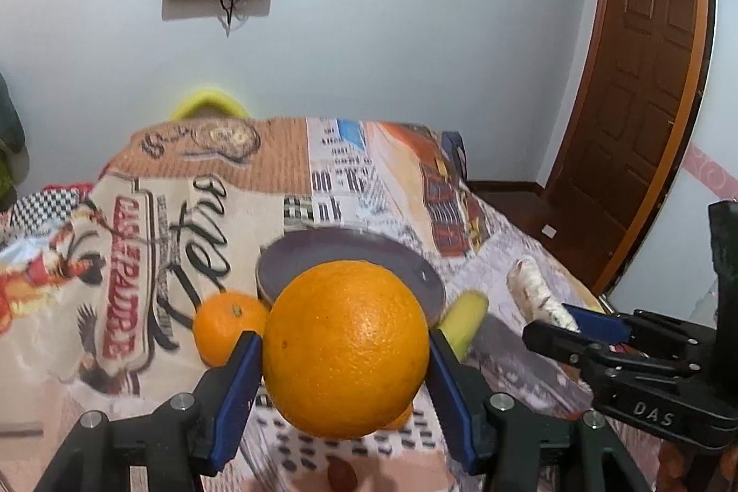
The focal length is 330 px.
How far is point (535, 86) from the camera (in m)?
1.558
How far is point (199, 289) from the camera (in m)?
0.310
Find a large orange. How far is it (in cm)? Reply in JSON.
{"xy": [347, 338], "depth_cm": 9.1}
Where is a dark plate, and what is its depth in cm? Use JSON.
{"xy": [299, 251], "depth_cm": 37.3}
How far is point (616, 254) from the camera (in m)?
0.993
